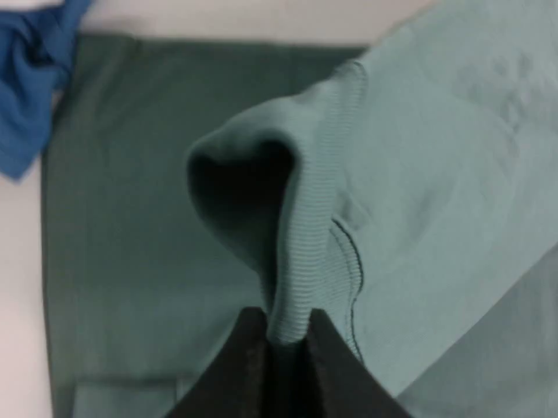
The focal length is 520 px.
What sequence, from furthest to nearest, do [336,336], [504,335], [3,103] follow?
1. [504,335]
2. [3,103]
3. [336,336]

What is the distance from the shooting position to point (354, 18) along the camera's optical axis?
0.316 meters

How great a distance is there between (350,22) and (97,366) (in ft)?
0.806

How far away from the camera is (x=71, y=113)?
290mm

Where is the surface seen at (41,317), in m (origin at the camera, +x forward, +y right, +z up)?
(0.287, -0.130, -0.060)

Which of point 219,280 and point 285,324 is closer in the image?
point 285,324

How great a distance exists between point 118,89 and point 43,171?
0.200 feet

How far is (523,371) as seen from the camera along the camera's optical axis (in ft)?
1.036

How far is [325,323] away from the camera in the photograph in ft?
0.346

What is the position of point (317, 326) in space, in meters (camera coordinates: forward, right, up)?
(0.103, 0.008, -0.023)

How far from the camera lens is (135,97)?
11.68 inches

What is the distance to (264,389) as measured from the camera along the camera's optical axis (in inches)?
3.45

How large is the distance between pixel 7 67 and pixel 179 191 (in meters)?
0.106

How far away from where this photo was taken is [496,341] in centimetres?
31.5

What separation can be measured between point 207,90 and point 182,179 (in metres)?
0.054

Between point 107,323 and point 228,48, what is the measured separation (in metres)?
0.171

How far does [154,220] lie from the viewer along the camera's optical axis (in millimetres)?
295

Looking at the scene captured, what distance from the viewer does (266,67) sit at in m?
0.308

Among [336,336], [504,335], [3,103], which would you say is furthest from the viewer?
[504,335]

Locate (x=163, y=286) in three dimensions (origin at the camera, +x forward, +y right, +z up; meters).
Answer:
(0.295, -0.066, -0.044)

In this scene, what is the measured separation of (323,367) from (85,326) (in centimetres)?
23.5

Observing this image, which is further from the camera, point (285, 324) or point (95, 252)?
point (95, 252)

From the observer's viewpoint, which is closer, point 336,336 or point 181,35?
point 336,336
